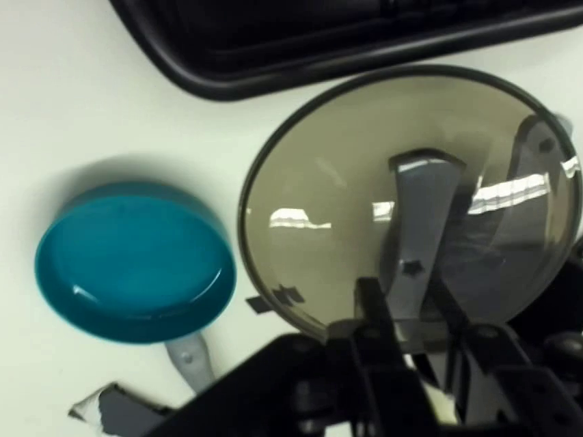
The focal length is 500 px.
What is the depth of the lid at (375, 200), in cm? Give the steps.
Physical size ≈ 10.9 cm
Opposite edges: (240, 211), (581, 184)
Size in pixels = √((581 − 240)² + (211 − 184)²) = 342 px
Distance from the camera = focal length × physical size ÷ size in pixels = 500 × 10.9 ÷ 342 = 15.9 cm
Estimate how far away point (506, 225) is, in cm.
16.3
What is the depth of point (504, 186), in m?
0.16
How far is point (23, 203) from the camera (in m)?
0.29
